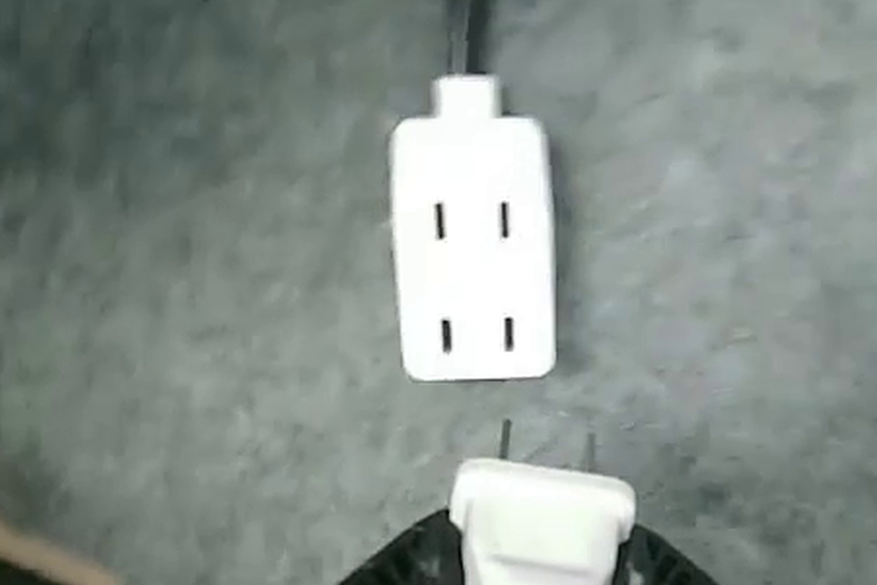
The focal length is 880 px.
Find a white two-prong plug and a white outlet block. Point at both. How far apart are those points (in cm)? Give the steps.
White two-prong plug: pixel (543, 523), depth: about 12.0 cm
White outlet block: pixel (469, 249), depth: about 17.4 cm
Offset across the image: about 5.0 cm
Depth offset = 17.4 - 12.0 = 5.4 cm
Distance = sqrt(offset across the image^2 + depth offset^2) = sqrt(5.0^2 + 5.4^2) = 7.4 cm
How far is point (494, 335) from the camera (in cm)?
18.1
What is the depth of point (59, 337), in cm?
18.7
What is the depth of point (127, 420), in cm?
19.6
